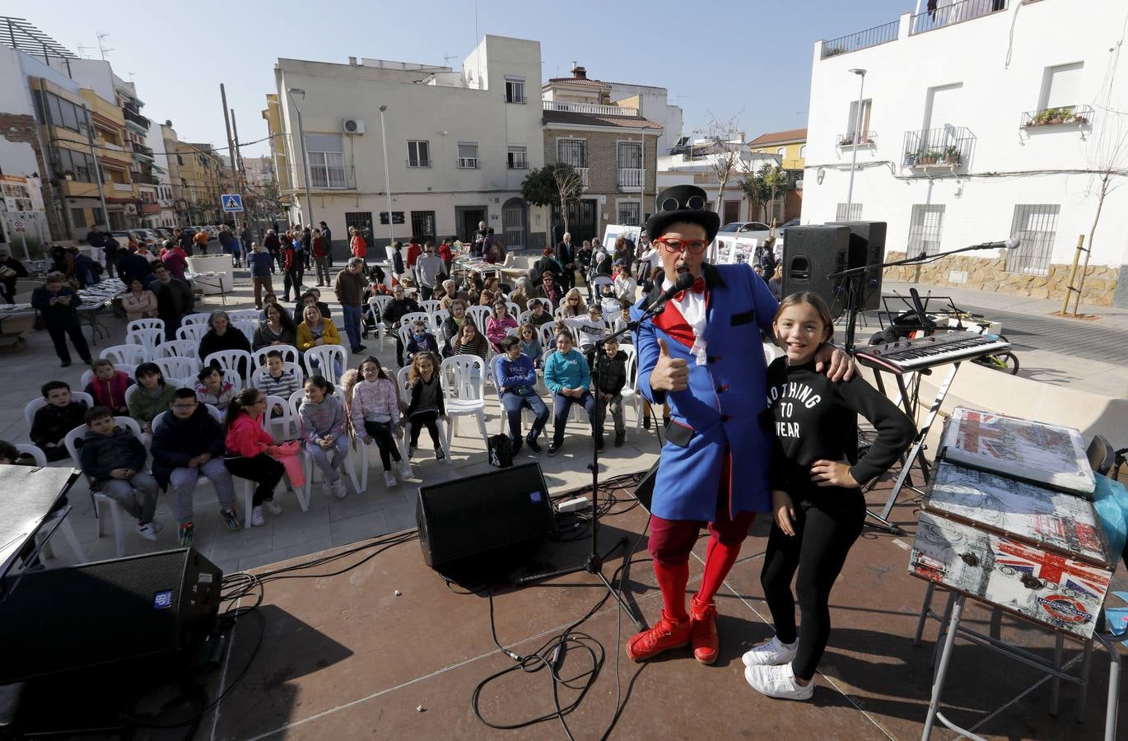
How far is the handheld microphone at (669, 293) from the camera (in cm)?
191.4
